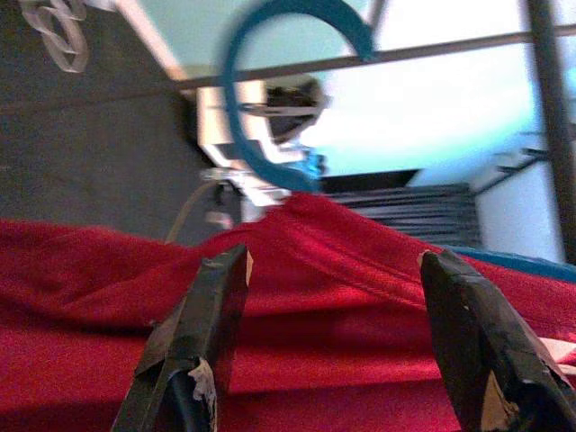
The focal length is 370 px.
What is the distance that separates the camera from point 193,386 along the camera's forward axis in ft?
0.207

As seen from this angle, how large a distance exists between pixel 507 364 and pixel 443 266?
0.029 meters

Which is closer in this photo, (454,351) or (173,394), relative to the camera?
(173,394)

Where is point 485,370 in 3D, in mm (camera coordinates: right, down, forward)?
(38, 30, 69)

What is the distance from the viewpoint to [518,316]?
0.074m

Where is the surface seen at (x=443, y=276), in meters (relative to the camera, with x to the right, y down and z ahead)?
(0.038, 0.016, 0.088)

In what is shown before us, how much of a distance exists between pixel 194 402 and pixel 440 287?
61 mm

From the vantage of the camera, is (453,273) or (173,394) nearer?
(173,394)

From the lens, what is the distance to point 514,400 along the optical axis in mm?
62

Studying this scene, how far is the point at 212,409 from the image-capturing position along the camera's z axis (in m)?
0.067

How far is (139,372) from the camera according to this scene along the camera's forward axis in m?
0.069

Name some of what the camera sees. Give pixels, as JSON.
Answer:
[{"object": "blue plastic hanger hook", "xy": [231, 97]}]

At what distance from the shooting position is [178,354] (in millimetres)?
64

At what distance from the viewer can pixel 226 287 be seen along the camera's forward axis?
81 mm

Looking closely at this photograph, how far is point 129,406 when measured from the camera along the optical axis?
2.48 inches

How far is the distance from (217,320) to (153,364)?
14mm
